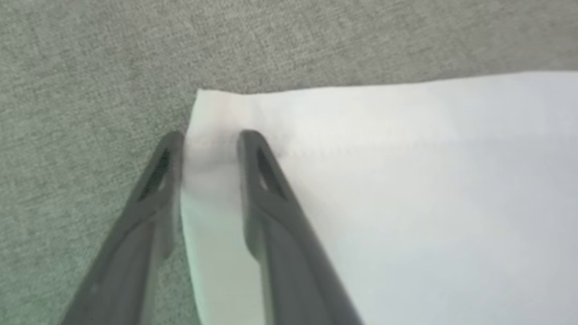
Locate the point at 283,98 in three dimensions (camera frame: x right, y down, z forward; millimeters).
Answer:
(-2, -18, 109)

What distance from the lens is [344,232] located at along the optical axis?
112 millimetres

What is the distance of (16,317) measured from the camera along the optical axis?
8.8 cm

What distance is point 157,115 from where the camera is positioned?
0.100 meters

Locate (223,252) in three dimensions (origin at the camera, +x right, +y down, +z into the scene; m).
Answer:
(-0.017, 0.023, 0.102)

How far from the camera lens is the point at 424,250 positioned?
117 millimetres

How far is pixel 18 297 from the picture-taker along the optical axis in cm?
8.8

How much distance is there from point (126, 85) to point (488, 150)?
10.4cm

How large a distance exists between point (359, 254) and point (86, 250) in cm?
7.2

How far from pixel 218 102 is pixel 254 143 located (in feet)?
0.059

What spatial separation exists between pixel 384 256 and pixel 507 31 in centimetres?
7.7

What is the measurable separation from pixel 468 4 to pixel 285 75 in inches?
2.38

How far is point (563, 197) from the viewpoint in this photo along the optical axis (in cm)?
12.9

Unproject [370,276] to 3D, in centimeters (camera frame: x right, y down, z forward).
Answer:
(2.1, 3.0, 11.3)

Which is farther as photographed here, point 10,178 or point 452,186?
point 452,186

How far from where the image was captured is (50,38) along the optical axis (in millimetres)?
94

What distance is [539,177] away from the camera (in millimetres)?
127

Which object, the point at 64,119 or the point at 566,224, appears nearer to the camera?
the point at 64,119

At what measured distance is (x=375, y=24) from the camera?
0.115 meters
